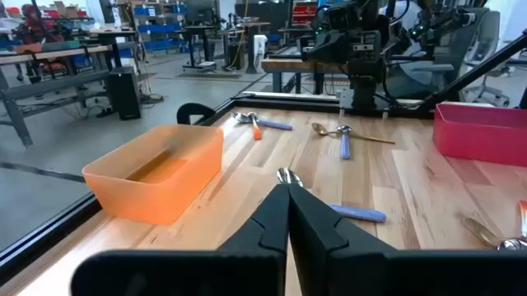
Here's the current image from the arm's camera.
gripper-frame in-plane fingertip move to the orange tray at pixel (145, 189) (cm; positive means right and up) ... -15, -9
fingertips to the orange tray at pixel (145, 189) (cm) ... 25
